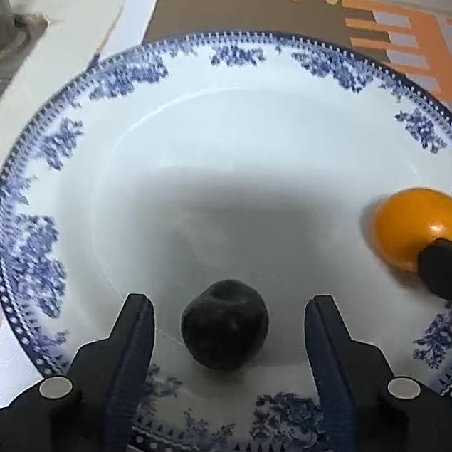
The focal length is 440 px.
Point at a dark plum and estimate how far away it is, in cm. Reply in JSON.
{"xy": [226, 333], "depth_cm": 11.7}
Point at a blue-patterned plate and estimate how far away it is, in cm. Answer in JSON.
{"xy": [107, 111], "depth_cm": 19.7}
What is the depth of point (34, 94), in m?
0.219
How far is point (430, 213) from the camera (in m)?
0.142
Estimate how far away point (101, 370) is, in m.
0.084
